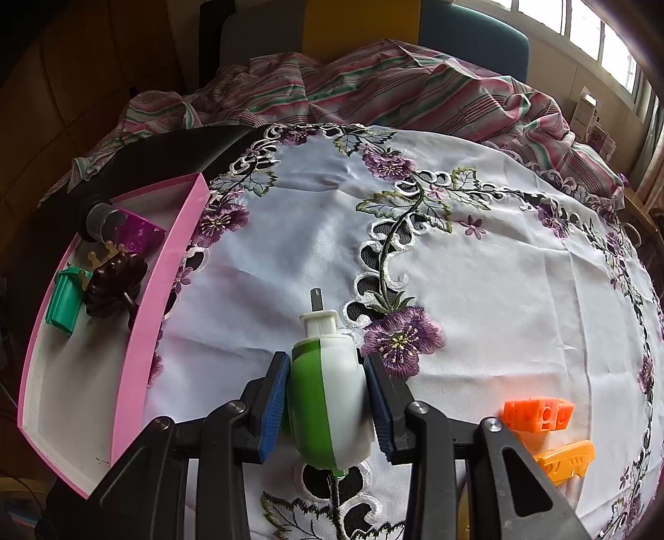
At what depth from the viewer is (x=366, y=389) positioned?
4.07 inches

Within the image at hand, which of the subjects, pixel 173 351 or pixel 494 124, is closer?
pixel 173 351

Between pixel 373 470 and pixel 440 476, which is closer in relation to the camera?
pixel 440 476

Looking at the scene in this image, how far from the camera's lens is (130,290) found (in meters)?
0.150

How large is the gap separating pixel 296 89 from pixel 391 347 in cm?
57.8

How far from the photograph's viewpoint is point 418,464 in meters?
0.053

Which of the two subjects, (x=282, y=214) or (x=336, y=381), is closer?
(x=336, y=381)

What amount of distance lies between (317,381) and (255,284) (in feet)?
0.338

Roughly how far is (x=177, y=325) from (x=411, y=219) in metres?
0.214

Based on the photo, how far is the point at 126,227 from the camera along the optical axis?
17.2cm

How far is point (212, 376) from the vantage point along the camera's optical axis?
0.479 ft

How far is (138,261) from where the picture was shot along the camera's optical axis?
14.7cm

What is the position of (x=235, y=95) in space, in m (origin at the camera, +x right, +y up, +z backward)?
(-0.229, 0.492, -0.475)

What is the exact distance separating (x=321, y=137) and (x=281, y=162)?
79mm

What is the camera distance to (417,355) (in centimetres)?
15.4

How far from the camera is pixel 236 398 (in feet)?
0.458

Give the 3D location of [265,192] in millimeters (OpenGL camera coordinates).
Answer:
(-62, 99, -239)

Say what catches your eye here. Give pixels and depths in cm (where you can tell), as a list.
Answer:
- orange block (538, 416)
- green-and-white plastic toy (326, 395): 9.8 cm
- embroidered white tablecloth (477, 291): 17.8 cm
- striped sheet (374, 96): 41.2 cm
